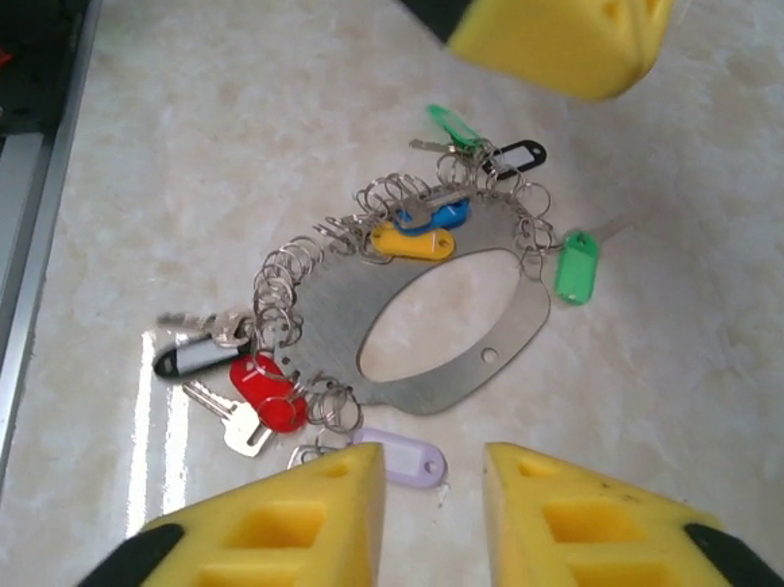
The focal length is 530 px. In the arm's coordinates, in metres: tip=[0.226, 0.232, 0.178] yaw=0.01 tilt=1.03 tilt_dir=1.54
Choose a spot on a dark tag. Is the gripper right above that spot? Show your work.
Dark tag: at (196, 356)
Going straight down, the gripper lands at: (406, 556)
Gap right in the picture: about -0.110 m
Gap up in the picture: about 0.090 m
Picture right, in the arm's axes = (cos(yaw), sin(yaw)) = (cos(0.01), sin(0.01)) = (1.000, 0.010)
Picture up, in the arm's axes = (-sin(yaw), cos(yaw)) = (-0.010, 1.000)
Move = gap right * picture right + gap up * picture up = -0.110 * (1.000, 0.010) + 0.090 * (-0.010, 1.000) = (-0.111, 0.089) m
New position = tip + move = (0.226, 0.232) + (-0.111, 0.089) = (0.115, 0.321) m
Distance to move = sqrt((-0.111)^2 + 0.089^2) = 0.142 m
Lined up (within 0.02 m)? 0.142 >= 0.02, so no
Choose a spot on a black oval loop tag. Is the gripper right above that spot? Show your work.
Black oval loop tag: at (516, 155)
Going straight down, the gripper lands at: (406, 556)
Gap right in the picture: about 0.067 m
Gap up in the picture: about 0.238 m
Picture right, in the arm's axes = (cos(yaw), sin(yaw)) = (cos(0.01), sin(0.01)) = (1.000, 0.010)
Picture up, in the arm's axes = (-sin(yaw), cos(yaw)) = (-0.010, 1.000)
Move = gap right * picture right + gap up * picture up = 0.067 * (1.000, 0.010) + 0.238 * (-0.010, 1.000) = (0.065, 0.239) m
New position = tip + move = (0.226, 0.232) + (0.065, 0.239) = (0.291, 0.471) m
Distance to move = sqrt(0.065^2 + 0.239^2) = 0.248 m
Lined up (within 0.02 m)? 0.248 >= 0.02, so no
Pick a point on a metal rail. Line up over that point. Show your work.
Metal rail: at (33, 209)
Going straight down, the gripper lands at: (406, 556)
Gap right in the picture: about -0.228 m
Gap up in the picture: about 0.181 m
Picture right, in the arm's axes = (cos(yaw), sin(yaw)) = (cos(0.01), sin(0.01)) = (1.000, 0.010)
Picture up, in the arm's axes = (-sin(yaw), cos(yaw)) = (-0.010, 1.000)
Move = gap right * picture right + gap up * picture up = -0.228 * (1.000, 0.010) + 0.181 * (-0.010, 1.000) = (-0.230, 0.179) m
New position = tip + move = (0.226, 0.232) + (-0.230, 0.179) = (-0.004, 0.411) m
Distance to move = sqrt((-0.230)^2 + 0.179^2) = 0.291 m
Lined up to begin with (within 0.02 m)? 0.291 >= 0.02, so no
